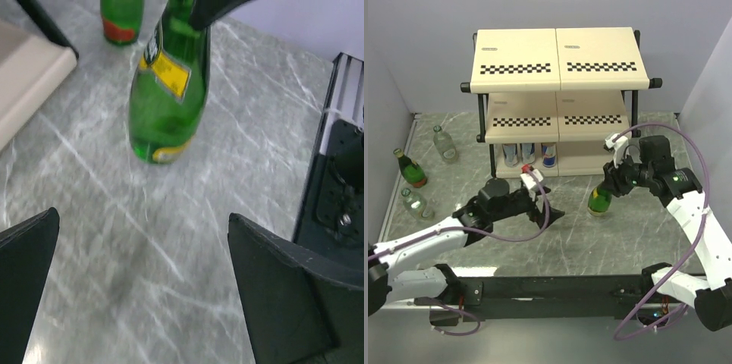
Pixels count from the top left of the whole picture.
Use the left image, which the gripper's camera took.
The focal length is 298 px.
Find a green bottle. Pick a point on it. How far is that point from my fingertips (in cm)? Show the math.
Where the fingertips would meet: at (141, 219), depth ≈ 14.9 cm
Green bottle: at (166, 98), depth ≈ 22.9 cm
Forward = object depth - fingertip depth = 22.9 - 14.9 = 8.0 cm
Right of the fingertips ≈ 1.6 cm
Down from the fingertips ≈ -8.4 cm
Straight-line distance = sqrt(forward^2 + right^2 + down^2) = sqrt(8.0^2 + 1.6^2 + (-8.4)^2) = 11.7 cm
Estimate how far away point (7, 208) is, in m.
0.334
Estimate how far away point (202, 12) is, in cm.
18.0
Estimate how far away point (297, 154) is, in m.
0.437
